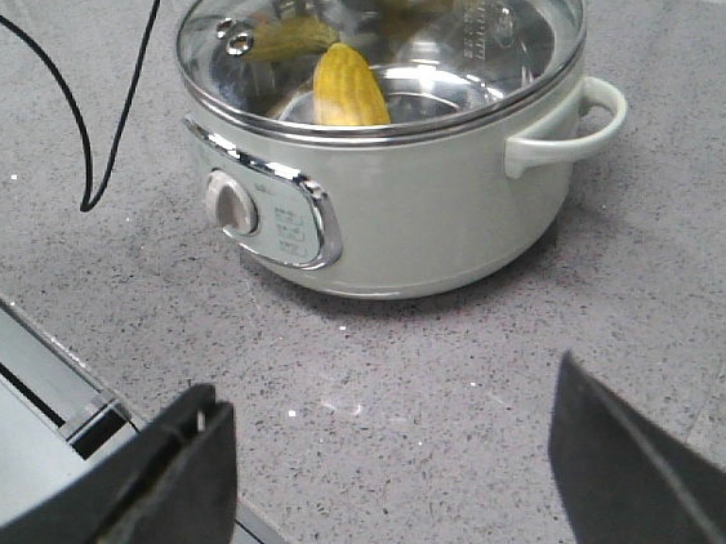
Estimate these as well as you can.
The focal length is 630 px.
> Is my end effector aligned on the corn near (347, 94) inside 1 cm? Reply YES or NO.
NO
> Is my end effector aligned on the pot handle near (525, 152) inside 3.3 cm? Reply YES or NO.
NO
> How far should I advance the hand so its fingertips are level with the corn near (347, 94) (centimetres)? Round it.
approx. 32 cm
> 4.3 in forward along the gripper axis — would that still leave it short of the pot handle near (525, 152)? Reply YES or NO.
YES
